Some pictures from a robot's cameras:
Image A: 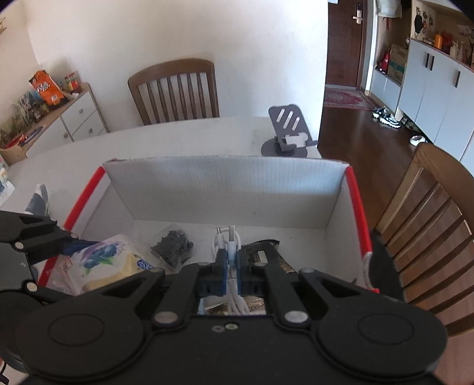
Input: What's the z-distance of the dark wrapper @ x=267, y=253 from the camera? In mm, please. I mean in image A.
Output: ~221 millimetres
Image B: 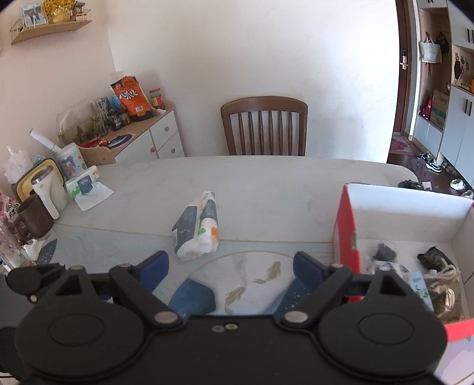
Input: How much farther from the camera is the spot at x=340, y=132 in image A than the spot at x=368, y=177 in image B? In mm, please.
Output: 1217 millimetres
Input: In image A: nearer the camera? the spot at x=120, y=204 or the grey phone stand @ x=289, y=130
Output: The spot at x=120, y=204
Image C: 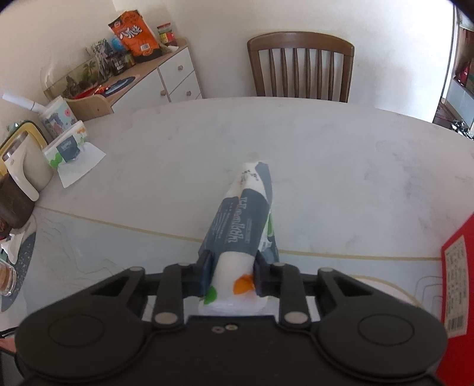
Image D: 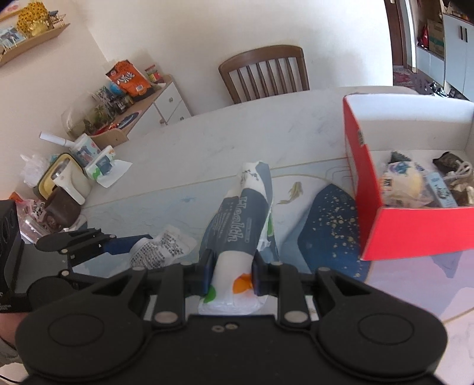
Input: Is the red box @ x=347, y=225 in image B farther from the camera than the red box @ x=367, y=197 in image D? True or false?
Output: True
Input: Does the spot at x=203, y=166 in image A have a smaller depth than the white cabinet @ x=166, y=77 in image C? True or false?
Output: True
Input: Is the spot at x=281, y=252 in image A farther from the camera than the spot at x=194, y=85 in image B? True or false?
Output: False
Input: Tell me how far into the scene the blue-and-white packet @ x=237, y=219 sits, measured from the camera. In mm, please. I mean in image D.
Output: ~128 millimetres
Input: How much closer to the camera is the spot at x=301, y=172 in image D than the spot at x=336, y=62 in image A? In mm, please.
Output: 1751 millimetres
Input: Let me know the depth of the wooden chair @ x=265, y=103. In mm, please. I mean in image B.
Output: ~1041 millimetres
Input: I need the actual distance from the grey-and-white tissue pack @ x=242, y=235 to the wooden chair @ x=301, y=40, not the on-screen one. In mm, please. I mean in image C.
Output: ~937 millimetres
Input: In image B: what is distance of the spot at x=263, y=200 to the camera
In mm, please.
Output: ~451 millimetres
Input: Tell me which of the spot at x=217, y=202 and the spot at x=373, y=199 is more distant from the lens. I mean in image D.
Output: The spot at x=217, y=202
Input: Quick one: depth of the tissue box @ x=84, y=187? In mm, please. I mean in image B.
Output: ~539 millimetres
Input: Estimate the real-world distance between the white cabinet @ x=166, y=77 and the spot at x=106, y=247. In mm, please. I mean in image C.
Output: ~738 millimetres
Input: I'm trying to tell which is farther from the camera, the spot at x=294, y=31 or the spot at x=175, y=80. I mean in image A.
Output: The spot at x=175, y=80
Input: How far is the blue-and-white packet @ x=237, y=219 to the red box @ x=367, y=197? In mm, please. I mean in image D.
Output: ~156 millimetres
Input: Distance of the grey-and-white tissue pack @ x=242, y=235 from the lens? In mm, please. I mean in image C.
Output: ~122 millimetres
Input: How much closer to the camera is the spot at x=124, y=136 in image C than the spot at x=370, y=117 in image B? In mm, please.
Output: 587 millimetres
